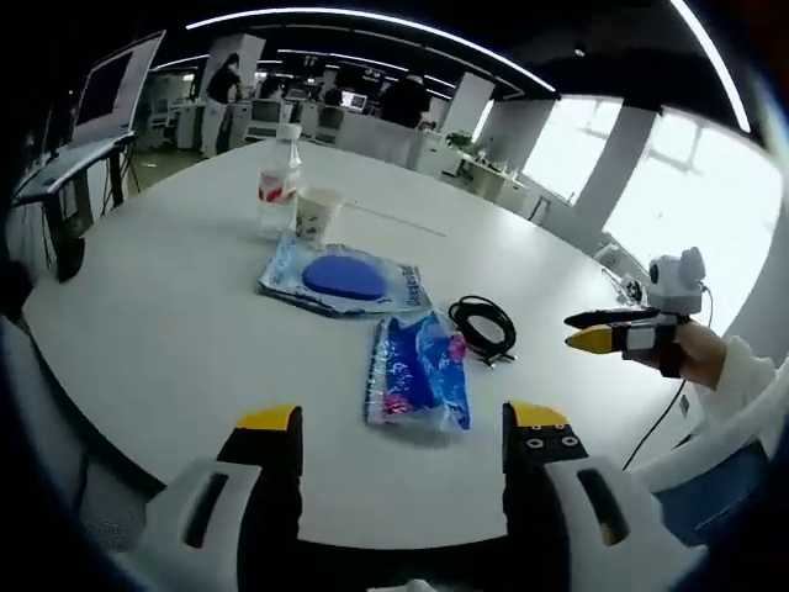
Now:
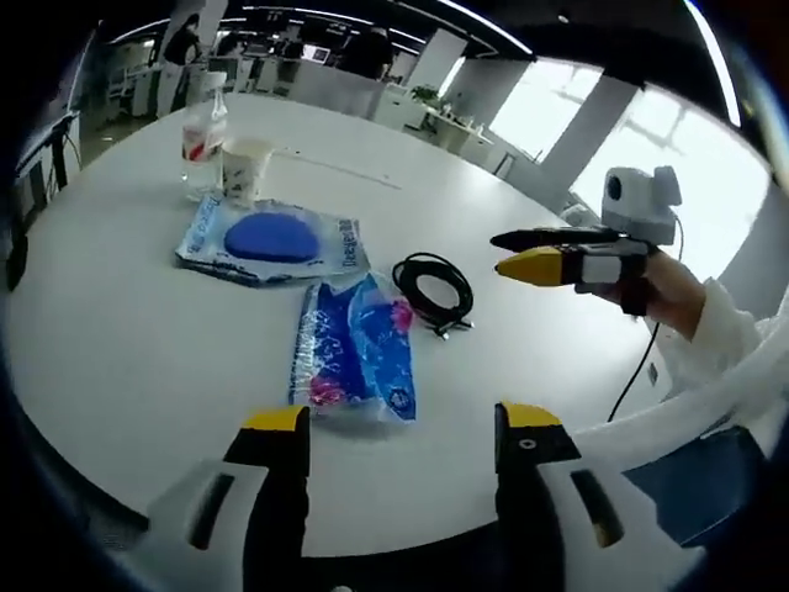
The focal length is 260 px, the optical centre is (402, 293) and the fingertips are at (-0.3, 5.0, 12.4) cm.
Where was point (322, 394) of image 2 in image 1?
[392, 406]
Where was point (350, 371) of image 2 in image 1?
[417, 389]
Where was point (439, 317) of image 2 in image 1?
[488, 350]
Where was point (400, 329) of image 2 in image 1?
[456, 359]
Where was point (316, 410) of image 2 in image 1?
[388, 418]
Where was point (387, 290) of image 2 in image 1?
[446, 326]
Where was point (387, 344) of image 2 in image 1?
[446, 370]
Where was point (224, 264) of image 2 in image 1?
[305, 296]
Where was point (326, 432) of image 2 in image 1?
[394, 439]
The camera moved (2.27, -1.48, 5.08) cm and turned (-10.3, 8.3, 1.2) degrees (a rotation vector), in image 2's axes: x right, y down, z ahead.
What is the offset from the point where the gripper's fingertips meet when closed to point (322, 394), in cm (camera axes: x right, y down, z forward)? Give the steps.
Match in image 1: (392, 406)
Lens distortion: small
Without the rotation = (392, 406) rotated by (10.3, -8.3, -1.2) degrees = (357, 356)
Disparity in y = 356 - 394 = -38 px
Pixels from centre = 356 - 293 = 63 px
Depth = (focal length * move down - pixels from centre * move ahead) / disparity = (260 * (-1.48) - 63 * 5.08) / (-38) = (-384.8 - 320.04) / (-38) = -704.84 / (-38) = 18.5 cm
Right of the camera ≈ -6.3 cm
Down from the camera ≈ 7.9 cm
From the fingertips = (right, down, depth) - fingertips = (-6.3, 7.9, 18.5) - (-0.3, 5.0, 12.4) = (-6.0, 2.9, 6.1) cm
Between the fingers? no
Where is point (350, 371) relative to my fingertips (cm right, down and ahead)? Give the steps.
Match in image 1: (417, 389)
Lens distortion: small
Without the rotation = (417, 389) rotated by (10.3, -8.3, -1.2) degrees = (381, 339)
Disparity in y = 339 - 371 = -32 px
Pixels from centre = 339 - 293 = 46 px
Depth = (focal length * move down - pixels from centre * move ahead) / disparity = (260 * (-1.48) - 46 * 5.08) / (-32) = (-384.8 - 233.68) / (-32) = -618.48 / (-32) = 19.3 cm
Right of the camera ≈ -4.0 cm
Down from the camera ≈ 6.1 cm
From the fingertips = (right, down, depth) - fingertips = (-4.0, 6.1, 19.3) - (-0.3, 5.0, 12.4) = (-3.7, 1.1, 6.9) cm
Between the fingers? no
